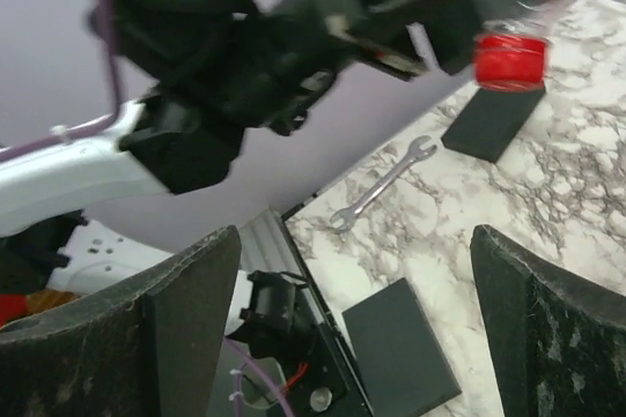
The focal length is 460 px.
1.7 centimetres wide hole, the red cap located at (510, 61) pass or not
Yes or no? no
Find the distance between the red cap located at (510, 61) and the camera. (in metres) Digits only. 0.195
